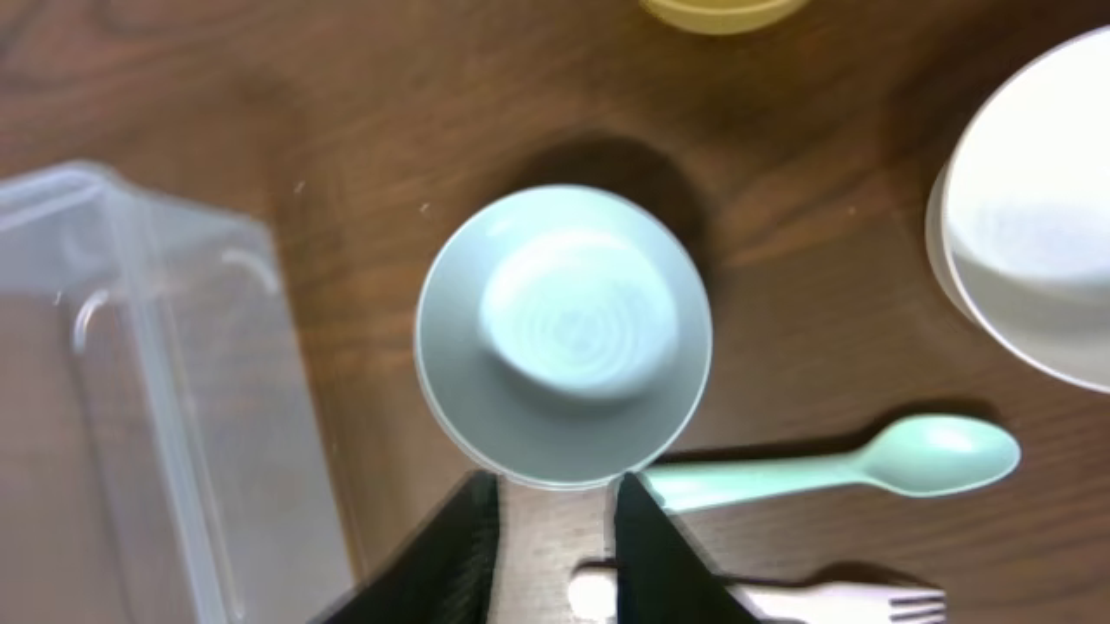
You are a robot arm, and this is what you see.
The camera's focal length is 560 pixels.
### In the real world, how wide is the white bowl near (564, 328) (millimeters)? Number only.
126

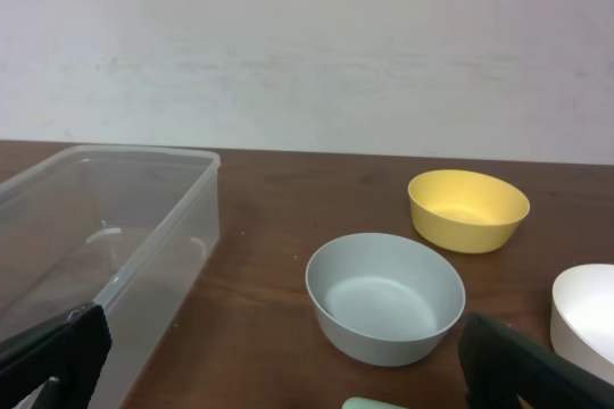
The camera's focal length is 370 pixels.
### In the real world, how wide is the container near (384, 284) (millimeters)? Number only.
120

